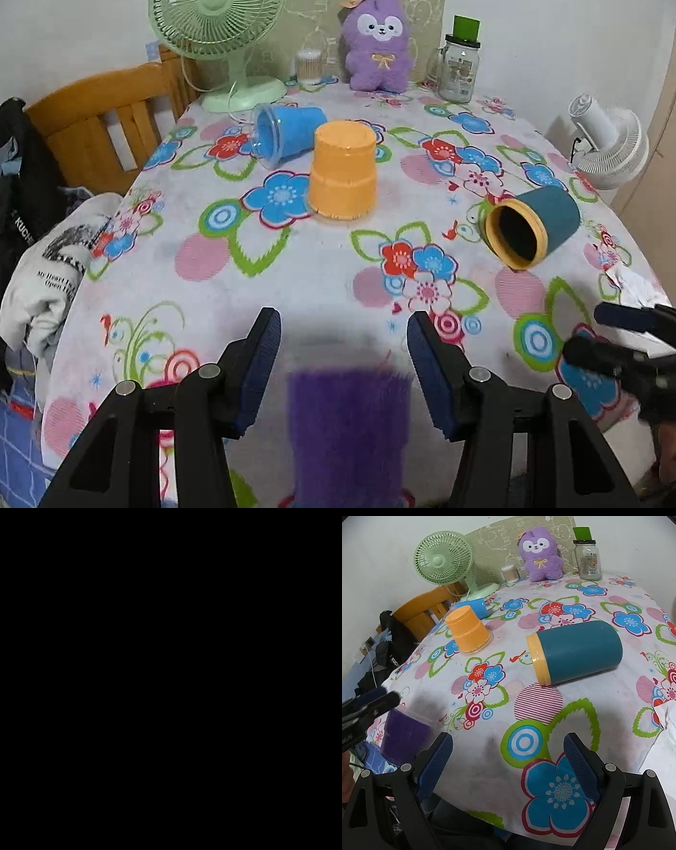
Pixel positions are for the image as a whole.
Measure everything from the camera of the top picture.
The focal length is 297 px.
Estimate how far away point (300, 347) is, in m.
0.195
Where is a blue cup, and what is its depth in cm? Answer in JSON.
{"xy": [286, 132], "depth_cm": 31.0}
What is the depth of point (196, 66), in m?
0.530
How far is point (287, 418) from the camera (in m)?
0.159
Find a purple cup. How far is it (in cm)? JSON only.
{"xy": [348, 437], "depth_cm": 15.2}
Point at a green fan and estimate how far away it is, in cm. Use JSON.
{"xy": [218, 8], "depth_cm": 30.2}
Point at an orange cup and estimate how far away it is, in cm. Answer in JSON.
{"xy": [343, 176], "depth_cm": 24.4}
